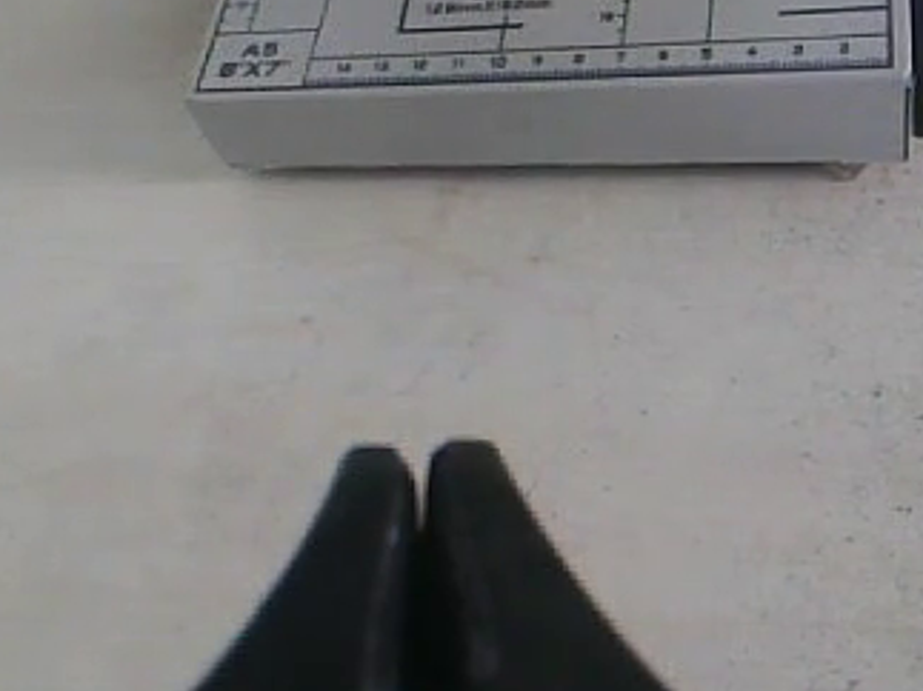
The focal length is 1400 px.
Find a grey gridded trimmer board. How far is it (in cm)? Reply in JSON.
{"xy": [701, 29], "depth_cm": 33.2}
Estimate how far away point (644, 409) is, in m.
0.319
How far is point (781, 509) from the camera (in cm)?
29.7
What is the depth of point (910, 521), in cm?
28.8
